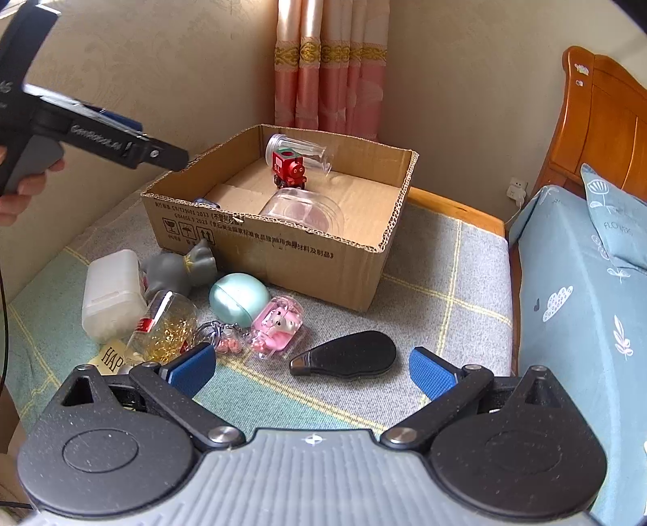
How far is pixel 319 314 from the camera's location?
27.3 centimetres

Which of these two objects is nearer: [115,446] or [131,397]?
[115,446]

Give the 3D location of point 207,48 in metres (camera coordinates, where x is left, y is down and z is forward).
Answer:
(0.205, -0.448, 0.438)

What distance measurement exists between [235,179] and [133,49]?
28.9 centimetres

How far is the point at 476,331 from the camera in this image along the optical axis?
26.2 cm

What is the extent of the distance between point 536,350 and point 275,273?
29.20 inches

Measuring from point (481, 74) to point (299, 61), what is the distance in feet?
2.71

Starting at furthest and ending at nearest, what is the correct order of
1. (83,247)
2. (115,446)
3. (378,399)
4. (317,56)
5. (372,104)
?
1. (372,104)
2. (317,56)
3. (83,247)
4. (378,399)
5. (115,446)

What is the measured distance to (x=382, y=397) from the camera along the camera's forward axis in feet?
0.72

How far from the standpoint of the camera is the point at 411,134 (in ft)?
3.85

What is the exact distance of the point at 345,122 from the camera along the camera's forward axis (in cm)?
79.7

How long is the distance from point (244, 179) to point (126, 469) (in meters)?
0.42

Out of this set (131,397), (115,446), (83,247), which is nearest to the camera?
(115,446)

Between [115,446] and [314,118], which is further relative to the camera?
[314,118]

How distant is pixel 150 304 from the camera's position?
221 millimetres

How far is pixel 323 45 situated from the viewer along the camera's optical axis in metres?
0.57

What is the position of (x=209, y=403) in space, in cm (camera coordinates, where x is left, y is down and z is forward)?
(7.9, 9.7, 20.9)

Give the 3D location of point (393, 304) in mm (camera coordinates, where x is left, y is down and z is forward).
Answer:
(-78, 25, 285)

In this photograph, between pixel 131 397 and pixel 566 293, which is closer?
pixel 131 397

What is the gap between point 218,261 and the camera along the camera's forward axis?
29.5 centimetres

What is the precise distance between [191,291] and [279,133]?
0.941 feet

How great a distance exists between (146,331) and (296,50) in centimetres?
66.1

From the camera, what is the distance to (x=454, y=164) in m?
1.18
